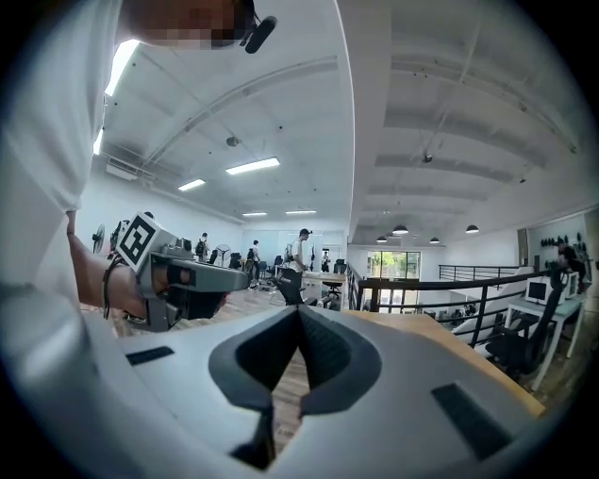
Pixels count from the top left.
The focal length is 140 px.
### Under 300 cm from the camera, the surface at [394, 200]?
No

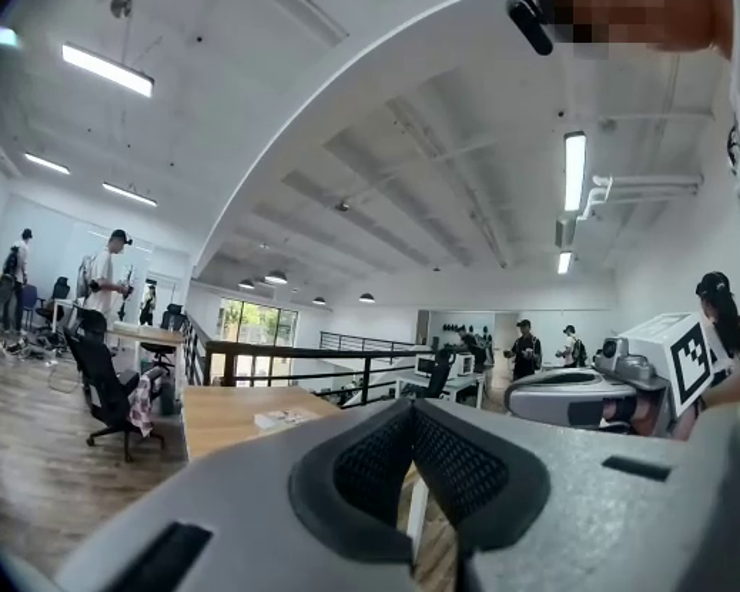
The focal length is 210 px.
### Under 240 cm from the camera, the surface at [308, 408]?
Yes

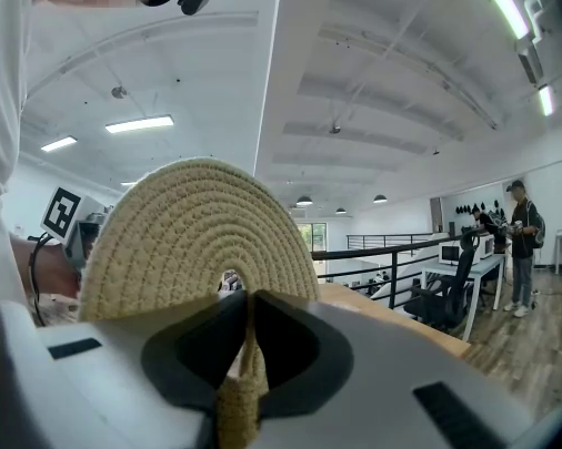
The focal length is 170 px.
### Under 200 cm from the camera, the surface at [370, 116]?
No

